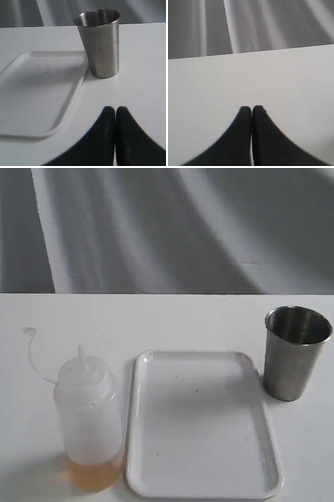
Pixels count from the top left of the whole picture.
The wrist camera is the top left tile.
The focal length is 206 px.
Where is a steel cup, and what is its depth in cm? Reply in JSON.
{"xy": [100, 43], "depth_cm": 38.3}
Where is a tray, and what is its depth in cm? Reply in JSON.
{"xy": [28, 92], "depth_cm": 42.1}
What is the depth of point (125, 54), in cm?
51.4
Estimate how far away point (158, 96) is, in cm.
37.9
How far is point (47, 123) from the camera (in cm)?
34.8
